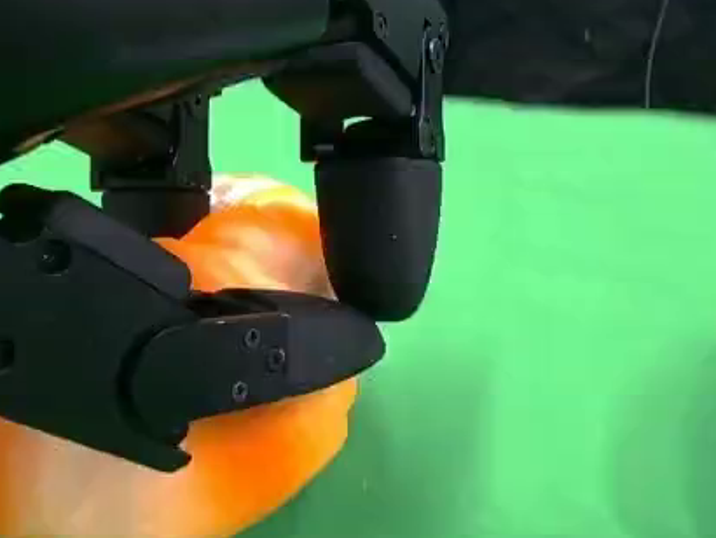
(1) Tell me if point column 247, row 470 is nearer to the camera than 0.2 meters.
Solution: yes
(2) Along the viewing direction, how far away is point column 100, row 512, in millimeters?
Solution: approx. 118 millimeters
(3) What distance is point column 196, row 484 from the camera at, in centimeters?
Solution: approx. 12.4 centimeters
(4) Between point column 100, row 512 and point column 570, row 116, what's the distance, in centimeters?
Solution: approx. 38.2 centimeters
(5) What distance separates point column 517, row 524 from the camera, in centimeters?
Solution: approx. 17.3 centimeters
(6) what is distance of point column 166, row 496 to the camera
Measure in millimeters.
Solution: approx. 121 millimeters
